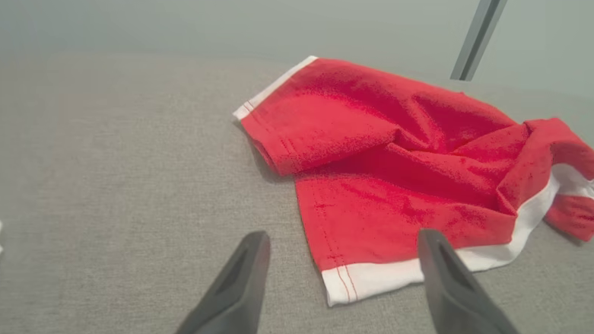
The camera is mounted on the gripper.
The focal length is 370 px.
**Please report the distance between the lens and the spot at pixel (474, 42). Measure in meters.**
0.847

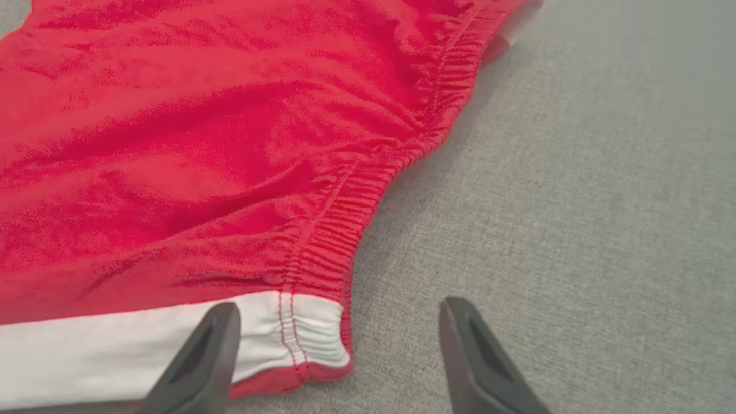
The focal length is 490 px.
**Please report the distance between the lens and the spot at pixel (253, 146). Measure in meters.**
0.188

